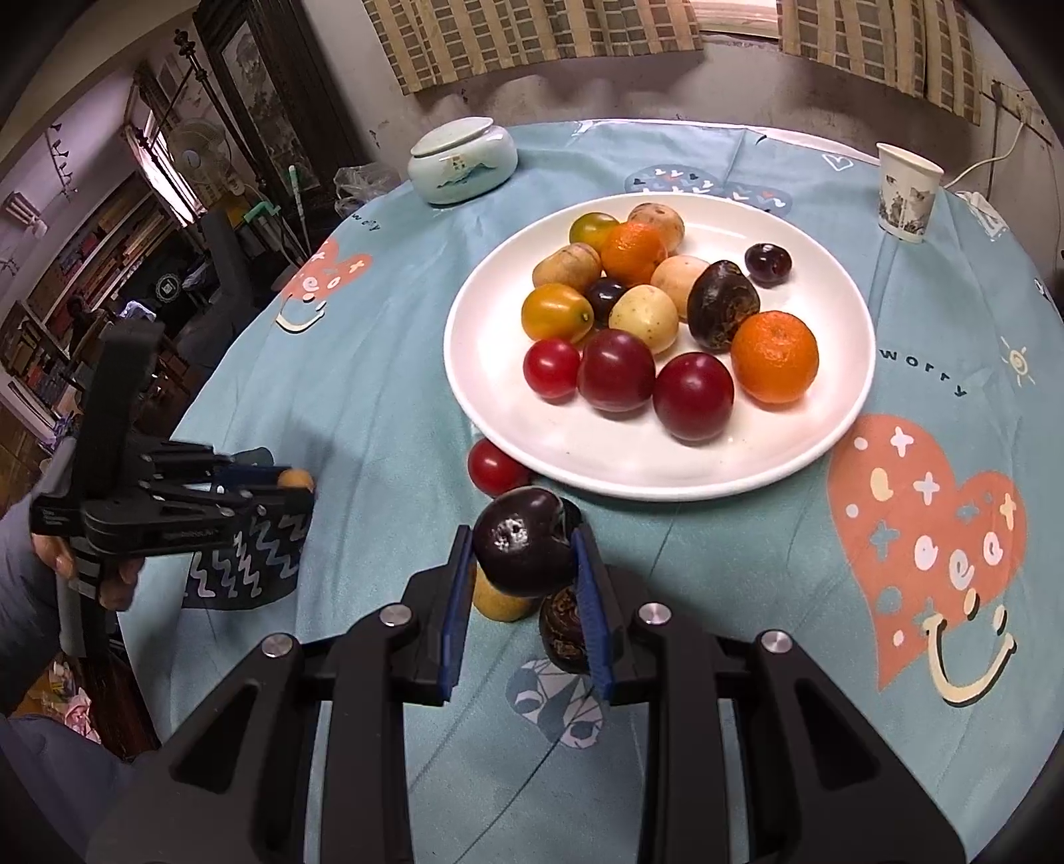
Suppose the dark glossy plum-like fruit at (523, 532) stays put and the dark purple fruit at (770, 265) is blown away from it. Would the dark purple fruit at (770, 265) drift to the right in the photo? yes
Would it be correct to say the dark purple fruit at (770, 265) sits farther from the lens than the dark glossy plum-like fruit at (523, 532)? yes
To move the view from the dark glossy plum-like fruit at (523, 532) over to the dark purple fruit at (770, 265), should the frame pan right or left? right
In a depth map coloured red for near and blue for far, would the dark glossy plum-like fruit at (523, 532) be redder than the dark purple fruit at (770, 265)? yes
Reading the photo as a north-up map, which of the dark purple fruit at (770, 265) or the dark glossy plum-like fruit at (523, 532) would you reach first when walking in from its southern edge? the dark glossy plum-like fruit
